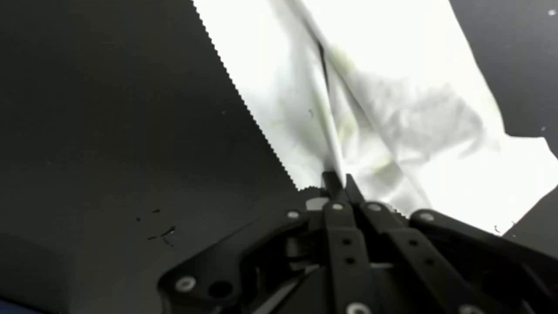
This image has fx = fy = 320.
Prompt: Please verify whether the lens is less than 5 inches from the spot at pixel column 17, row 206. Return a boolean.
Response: False

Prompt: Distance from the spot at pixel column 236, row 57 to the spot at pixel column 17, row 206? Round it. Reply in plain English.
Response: ~7 inches

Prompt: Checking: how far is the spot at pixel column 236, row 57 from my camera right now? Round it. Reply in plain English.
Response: About 7 inches.

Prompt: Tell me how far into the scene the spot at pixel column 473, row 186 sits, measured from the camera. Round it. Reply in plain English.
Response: 7 inches, roughly.

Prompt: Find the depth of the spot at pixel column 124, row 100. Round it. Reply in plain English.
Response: The depth is 7 inches.

